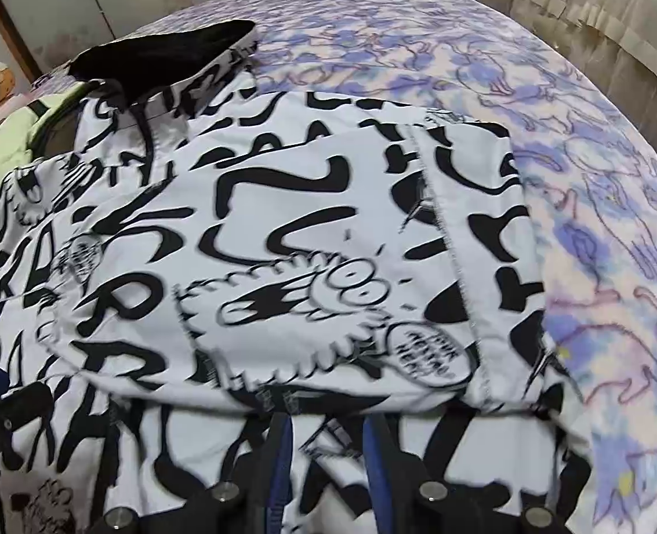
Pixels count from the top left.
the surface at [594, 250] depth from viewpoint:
20.9 centimeters
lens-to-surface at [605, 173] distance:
25.2 centimeters
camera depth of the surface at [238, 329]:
19.6 centimeters
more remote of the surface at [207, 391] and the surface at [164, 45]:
the surface at [164, 45]
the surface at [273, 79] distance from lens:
39.7 centimeters
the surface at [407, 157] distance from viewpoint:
25.8 centimeters
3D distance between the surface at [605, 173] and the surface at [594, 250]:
10.9 centimeters
